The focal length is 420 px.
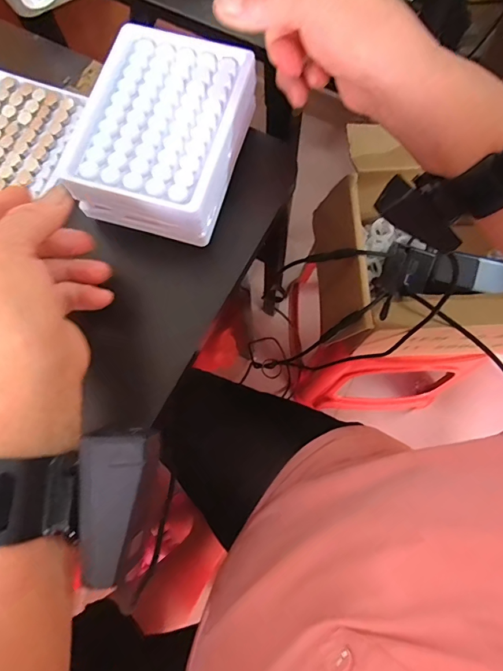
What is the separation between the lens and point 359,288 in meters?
0.478

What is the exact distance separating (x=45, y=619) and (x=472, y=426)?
105.7 cm

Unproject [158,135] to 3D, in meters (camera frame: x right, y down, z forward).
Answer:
(-0.062, -0.134, 0.282)

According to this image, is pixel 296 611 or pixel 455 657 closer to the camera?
pixel 455 657

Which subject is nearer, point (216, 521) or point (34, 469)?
point (34, 469)

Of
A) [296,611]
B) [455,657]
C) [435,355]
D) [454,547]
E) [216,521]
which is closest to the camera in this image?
[455,657]

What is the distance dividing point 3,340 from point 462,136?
279 millimetres

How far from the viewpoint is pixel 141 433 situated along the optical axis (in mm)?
205

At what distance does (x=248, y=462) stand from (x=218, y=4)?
472mm

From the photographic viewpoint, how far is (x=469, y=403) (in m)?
0.969

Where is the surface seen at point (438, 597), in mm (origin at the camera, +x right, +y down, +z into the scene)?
(82, 115, 184)

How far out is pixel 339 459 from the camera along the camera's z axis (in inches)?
17.03

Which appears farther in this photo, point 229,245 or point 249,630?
point 229,245

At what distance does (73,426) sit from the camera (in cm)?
21.2

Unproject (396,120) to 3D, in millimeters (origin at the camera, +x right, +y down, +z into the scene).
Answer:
(90, -134, 262)

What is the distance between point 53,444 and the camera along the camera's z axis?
200mm

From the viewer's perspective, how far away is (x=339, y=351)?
0.700m

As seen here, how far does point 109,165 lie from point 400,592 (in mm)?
294

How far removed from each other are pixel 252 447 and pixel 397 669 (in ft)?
1.264

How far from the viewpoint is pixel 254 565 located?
1.041ft

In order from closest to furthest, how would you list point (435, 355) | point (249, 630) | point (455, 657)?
point (455, 657), point (249, 630), point (435, 355)

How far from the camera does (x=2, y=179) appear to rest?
317 mm

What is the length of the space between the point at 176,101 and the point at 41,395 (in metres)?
0.216
